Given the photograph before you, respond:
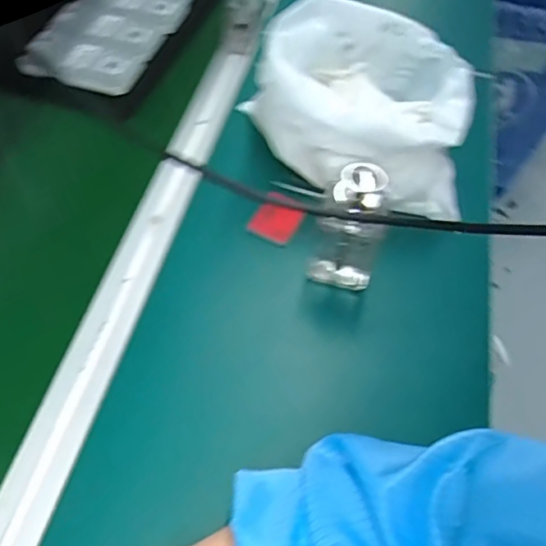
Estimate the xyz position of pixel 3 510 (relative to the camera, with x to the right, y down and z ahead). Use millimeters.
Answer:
(-181, 159, 362)

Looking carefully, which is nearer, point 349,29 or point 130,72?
point 349,29

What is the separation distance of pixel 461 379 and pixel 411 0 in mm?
613

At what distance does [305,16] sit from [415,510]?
0.382m

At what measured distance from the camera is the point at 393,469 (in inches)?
12.31

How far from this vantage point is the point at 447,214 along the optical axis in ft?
1.653

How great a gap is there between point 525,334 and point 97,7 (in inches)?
23.79

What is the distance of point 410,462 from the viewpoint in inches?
12.38

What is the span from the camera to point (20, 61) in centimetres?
57.0

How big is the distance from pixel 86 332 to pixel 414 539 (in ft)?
0.946

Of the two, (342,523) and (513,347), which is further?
(513,347)

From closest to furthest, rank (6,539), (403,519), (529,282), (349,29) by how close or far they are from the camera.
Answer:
(403,519)
(6,539)
(349,29)
(529,282)

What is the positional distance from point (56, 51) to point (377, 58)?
1.109 feet

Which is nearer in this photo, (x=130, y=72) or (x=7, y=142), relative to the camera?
(x=130, y=72)

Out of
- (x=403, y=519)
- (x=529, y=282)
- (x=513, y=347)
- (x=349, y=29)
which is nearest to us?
(x=403, y=519)

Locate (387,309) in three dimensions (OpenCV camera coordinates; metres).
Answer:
(0.099, 0.032, 0.460)

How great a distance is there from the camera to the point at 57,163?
0.710 metres

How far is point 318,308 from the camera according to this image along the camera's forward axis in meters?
0.487

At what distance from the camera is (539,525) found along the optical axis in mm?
240

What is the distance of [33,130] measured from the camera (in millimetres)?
684

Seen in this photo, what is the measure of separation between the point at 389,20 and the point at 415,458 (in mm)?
358

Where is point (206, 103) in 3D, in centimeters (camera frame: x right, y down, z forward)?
(-7.2, -18.5, 58.0)

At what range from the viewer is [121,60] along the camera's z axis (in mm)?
578
